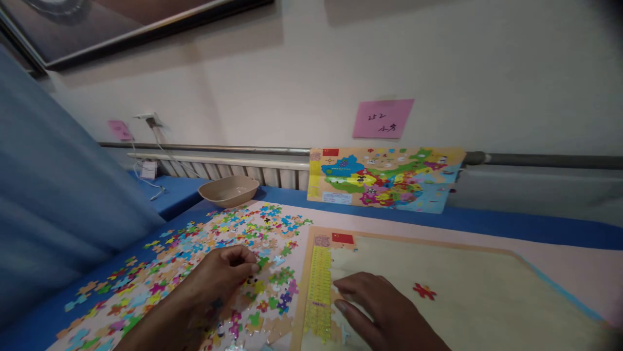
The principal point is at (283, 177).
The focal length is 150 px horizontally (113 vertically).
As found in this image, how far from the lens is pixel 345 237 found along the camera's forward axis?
41.4 cm

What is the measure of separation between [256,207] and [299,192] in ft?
0.698

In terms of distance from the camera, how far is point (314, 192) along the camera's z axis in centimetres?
59.6

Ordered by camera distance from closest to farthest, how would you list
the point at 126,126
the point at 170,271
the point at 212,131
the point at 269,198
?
the point at 170,271 < the point at 269,198 < the point at 212,131 < the point at 126,126

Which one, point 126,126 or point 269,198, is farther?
point 126,126

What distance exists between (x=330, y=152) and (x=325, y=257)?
1.328ft

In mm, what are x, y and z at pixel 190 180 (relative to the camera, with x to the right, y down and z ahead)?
(-559, 27, 926)

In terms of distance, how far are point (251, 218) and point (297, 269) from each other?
24.2 cm

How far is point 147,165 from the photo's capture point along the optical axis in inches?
37.87

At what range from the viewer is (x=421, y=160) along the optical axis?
1.502 ft

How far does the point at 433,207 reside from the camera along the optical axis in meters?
0.492

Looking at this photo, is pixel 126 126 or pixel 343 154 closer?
pixel 343 154

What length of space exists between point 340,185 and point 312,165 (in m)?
0.138

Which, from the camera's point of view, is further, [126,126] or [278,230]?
[126,126]

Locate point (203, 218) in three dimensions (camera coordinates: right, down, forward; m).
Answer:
(-0.281, 0.193, 0.542)

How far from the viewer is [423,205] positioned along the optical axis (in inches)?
19.56

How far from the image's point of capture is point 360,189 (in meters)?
0.535

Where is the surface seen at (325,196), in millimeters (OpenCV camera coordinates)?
(161, 96, 583)

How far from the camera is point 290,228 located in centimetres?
46.0

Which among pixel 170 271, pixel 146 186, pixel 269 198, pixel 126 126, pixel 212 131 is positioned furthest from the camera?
pixel 126 126

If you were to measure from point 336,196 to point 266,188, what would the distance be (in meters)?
0.324

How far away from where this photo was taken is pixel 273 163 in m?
0.646

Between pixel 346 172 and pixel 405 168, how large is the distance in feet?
0.556
